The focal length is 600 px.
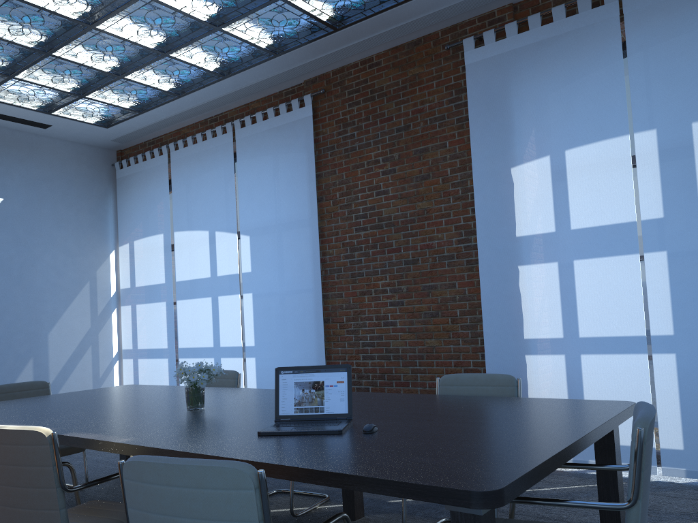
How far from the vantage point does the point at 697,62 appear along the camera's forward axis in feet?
14.3

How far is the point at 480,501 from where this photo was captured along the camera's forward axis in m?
1.68

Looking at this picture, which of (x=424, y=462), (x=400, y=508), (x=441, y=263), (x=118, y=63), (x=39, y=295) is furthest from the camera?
(x=39, y=295)

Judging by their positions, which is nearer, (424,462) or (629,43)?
(424,462)

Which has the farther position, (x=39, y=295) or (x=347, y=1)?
(x=39, y=295)

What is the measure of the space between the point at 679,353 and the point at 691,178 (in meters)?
1.28

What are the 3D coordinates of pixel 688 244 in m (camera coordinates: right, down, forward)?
(2.46, -0.30, 4.37)

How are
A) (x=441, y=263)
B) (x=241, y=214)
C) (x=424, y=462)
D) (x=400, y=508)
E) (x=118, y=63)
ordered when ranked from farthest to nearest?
1. (x=241, y=214)
2. (x=118, y=63)
3. (x=441, y=263)
4. (x=400, y=508)
5. (x=424, y=462)

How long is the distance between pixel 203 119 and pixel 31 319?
11.2ft

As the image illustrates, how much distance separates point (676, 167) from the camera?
4.43 metres

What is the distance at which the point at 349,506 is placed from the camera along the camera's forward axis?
3.97 meters

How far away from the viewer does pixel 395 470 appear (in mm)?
1970

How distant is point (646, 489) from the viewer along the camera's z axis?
6.76 ft

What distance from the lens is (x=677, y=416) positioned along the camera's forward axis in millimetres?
4404

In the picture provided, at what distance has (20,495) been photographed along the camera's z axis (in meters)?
2.66

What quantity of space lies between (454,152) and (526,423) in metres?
3.49

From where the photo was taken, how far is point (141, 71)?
20.7 ft

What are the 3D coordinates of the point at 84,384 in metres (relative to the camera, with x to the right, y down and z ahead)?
(-3.62, 1.36, 8.28)

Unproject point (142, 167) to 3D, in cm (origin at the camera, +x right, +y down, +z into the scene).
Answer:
(-287, -165, 842)

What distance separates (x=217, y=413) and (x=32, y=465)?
3.50 ft

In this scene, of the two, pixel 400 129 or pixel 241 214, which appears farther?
pixel 241 214

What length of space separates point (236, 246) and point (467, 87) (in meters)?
3.30

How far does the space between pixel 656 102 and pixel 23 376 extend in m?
7.57
